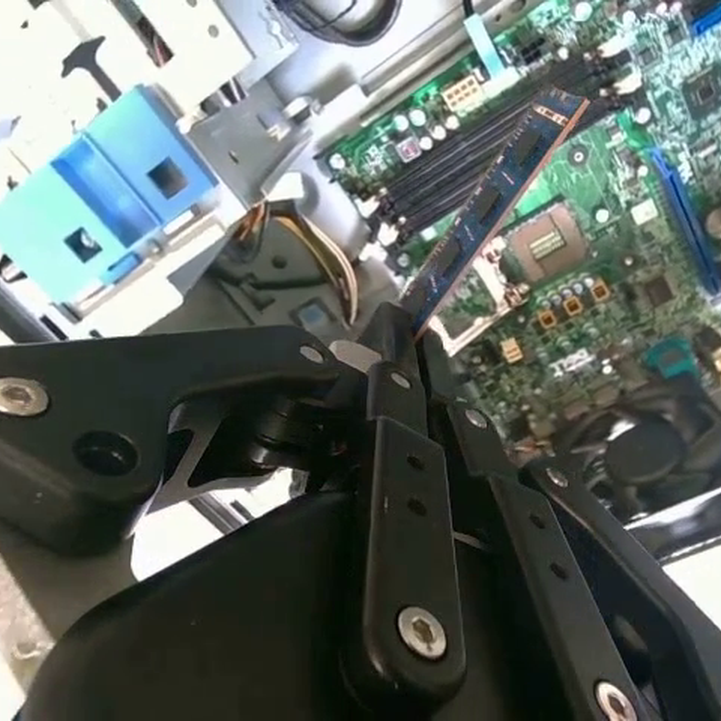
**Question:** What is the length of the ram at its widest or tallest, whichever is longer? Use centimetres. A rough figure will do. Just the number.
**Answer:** 6

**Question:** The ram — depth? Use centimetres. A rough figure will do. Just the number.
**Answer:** 14

